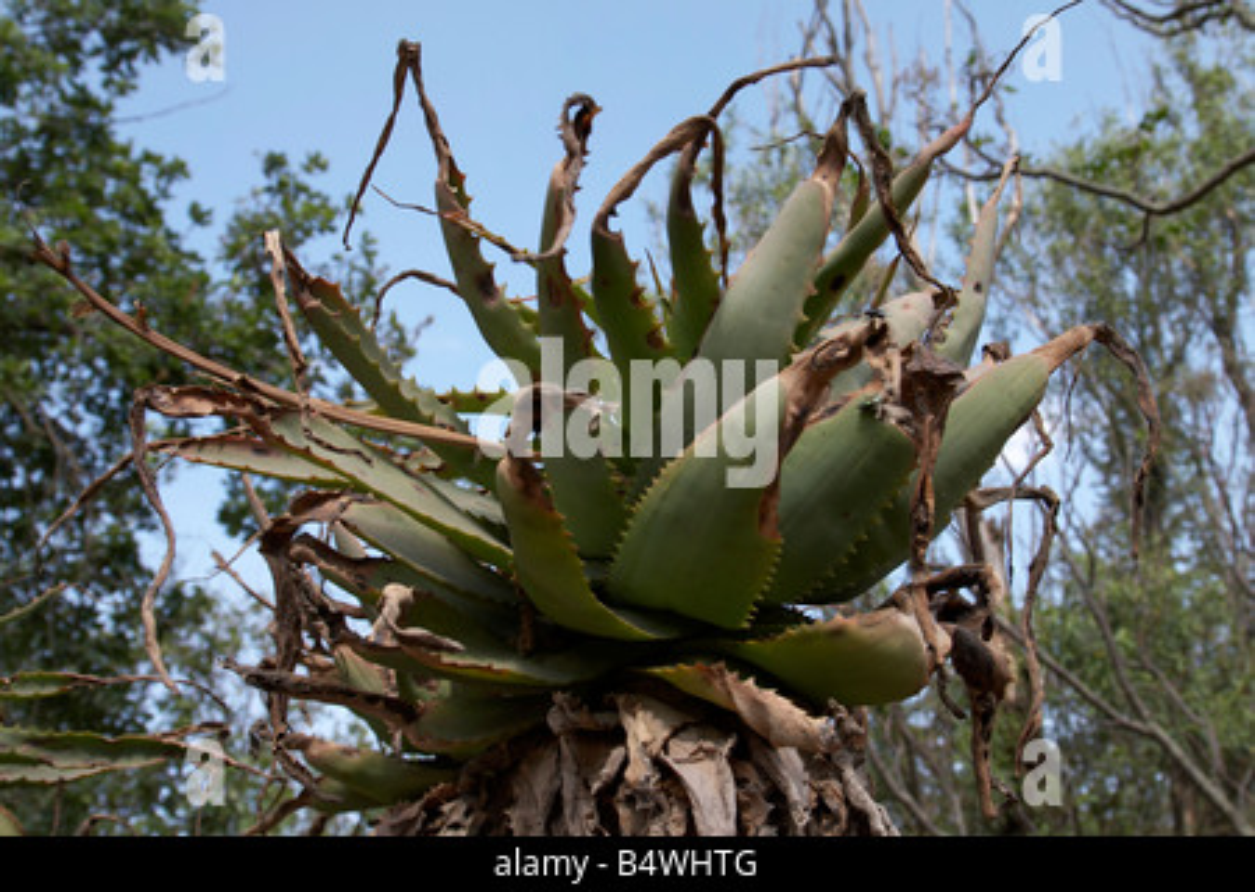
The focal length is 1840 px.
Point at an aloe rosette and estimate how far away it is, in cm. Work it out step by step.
Position in the image: (620, 514)
Edge pixels: (277, 581), (1105, 330)
Apparent size = sqrt((1105 - 277)^2 + (581 - 330)^2) = 865 px
Actual size ≈ 108.6 cm
Depth = focal length * actual size / apparent size = 1840 * 108.6 / 865 = 231.0 cm
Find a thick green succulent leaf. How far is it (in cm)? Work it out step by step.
Position in the image: (779, 271)
Edge pixels: (743, 391), (843, 115)
Apparent size = sqrt((843 - 743)^2 + (391 - 115)^2) = 294 px
Actual size ≈ 37.0 cm
Depth = focal length * actual size / apparent size = 1840 * 37.0 / 294 = 231.6 cm
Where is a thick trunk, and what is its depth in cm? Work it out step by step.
Position in the image: (651, 776)
Edge pixels: (377, 826), (863, 776)
Apparent size = sqrt((863 - 377)^2 + (826 - 776)^2) = 489 px
Actual size ≈ 58.5 cm
Depth = focal length * actual size / apparent size = 1840 * 58.5 / 489 = 220.1 cm
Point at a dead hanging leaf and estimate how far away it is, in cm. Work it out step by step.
Position in the image: (751, 706)
Edge pixels: (653, 670), (832, 745)
Apparent size = sqrt((832 - 653)^2 + (745 - 670)^2) = 194 px
Actual size ≈ 22.4 cm
Depth = focal length * actual size / apparent size = 1840 * 22.4 / 194 = 212.5 cm
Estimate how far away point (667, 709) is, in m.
2.23
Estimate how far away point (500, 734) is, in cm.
231.3
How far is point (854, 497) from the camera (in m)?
2.23
